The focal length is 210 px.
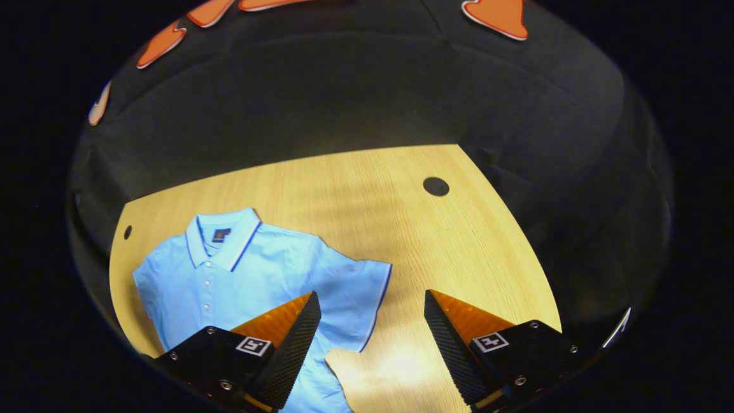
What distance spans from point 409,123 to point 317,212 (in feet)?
0.866

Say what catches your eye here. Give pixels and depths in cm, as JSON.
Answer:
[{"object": "wooden table", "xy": [403, 227], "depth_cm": 31.9}, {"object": "light blue polo shirt", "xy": [238, 278], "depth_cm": 24.1}]

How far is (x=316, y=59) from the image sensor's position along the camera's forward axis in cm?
21.3

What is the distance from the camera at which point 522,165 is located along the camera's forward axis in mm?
437

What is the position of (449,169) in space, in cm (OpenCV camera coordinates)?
(17.9, -9.1, 41.4)

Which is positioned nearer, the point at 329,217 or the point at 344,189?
the point at 329,217

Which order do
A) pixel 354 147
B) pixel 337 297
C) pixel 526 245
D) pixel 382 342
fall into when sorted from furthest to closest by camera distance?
pixel 354 147 → pixel 526 245 → pixel 337 297 → pixel 382 342

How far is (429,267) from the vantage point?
271 millimetres

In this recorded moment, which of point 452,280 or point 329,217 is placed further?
point 329,217

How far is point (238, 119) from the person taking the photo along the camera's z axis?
0.278 m

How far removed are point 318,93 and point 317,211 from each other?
0.739 feet

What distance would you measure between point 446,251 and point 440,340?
0.696 ft

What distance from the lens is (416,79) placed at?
271 mm

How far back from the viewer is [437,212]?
1.112 ft

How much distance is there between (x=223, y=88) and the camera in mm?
207

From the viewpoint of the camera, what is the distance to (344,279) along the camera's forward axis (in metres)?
0.262

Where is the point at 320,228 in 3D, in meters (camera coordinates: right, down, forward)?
(-0.074, 0.040, 0.318)

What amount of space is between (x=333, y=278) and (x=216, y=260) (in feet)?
0.658
